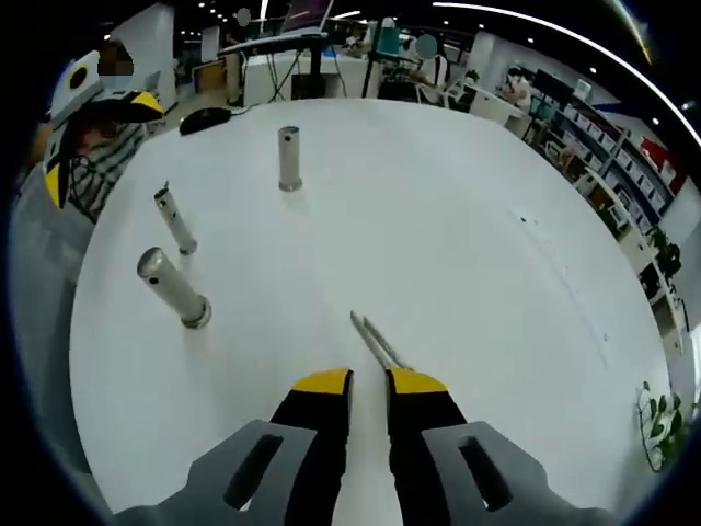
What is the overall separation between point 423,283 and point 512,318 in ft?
0.305

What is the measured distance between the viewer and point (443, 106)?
1734mm

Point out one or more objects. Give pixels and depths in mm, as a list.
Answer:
- bare pin (174, 288): 97 mm
- cotter pin (372, 338): 150 mm

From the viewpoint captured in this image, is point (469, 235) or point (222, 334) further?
point (469, 235)

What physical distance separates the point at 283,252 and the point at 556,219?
460mm

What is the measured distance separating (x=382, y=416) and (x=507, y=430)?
0.103m

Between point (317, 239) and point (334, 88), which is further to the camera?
point (334, 88)

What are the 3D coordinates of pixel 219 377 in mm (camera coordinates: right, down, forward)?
(-90, 70, 115)

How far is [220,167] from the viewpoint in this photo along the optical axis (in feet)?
0.776

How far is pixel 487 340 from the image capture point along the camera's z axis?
6.33 inches

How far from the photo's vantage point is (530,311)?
18.4cm

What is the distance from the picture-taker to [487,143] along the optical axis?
469 millimetres

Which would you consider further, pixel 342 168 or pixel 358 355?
pixel 342 168

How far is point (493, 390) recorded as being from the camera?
13.6 cm

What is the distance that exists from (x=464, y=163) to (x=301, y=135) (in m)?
0.271

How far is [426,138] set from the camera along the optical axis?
0.375 meters

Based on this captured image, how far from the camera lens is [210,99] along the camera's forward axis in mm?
2516

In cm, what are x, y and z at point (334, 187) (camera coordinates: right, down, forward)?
(-2.9, -8.5, 23.5)
